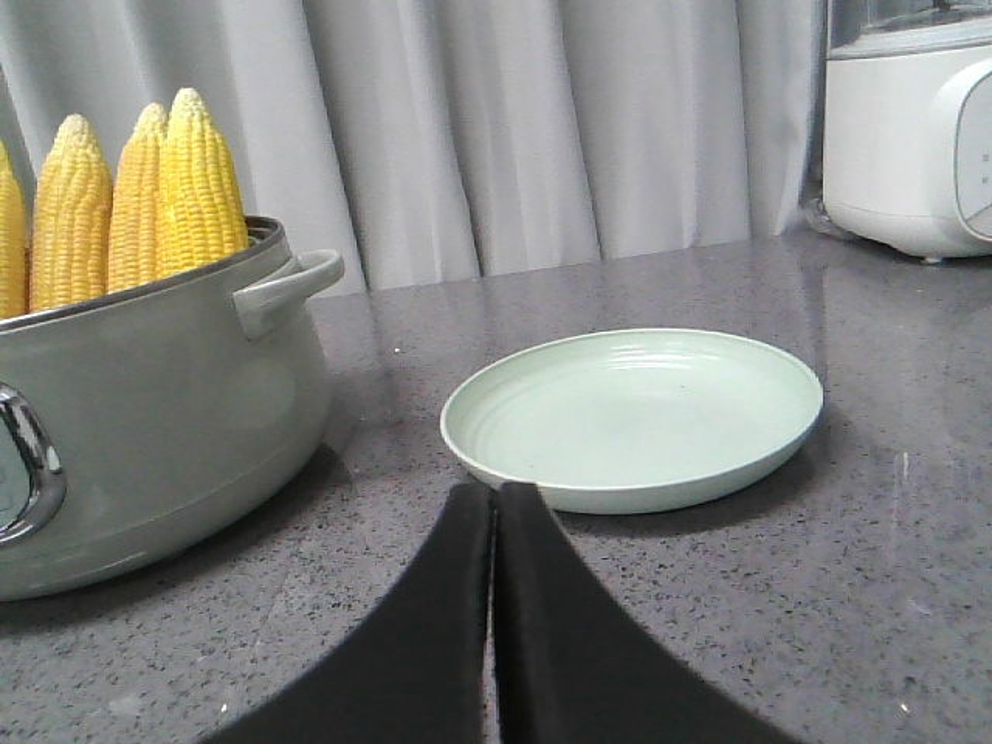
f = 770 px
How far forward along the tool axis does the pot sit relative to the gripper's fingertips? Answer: 204 mm
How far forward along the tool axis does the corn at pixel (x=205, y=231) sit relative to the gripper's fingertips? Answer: 321 mm
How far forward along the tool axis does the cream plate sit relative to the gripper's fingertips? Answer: 285 mm
